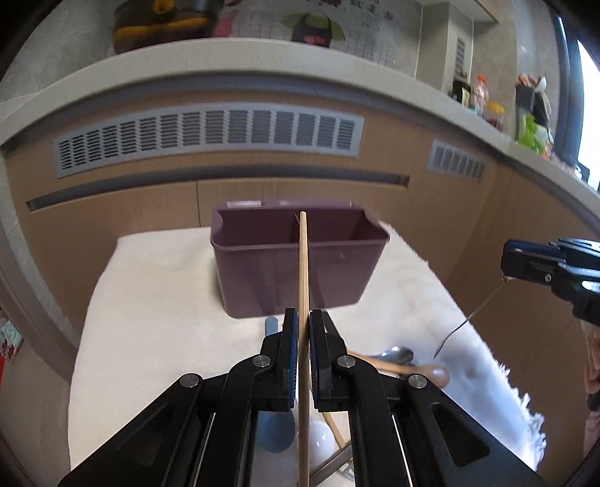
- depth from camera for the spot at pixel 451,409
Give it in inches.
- It's about 1.8 in away.
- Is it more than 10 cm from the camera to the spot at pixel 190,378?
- No
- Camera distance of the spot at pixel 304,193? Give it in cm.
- Estimated at 42.9 cm.
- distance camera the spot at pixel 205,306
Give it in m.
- Maybe 0.260 m.
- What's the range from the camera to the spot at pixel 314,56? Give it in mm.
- 266 mm from the camera.
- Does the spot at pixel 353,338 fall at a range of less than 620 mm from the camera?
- Yes
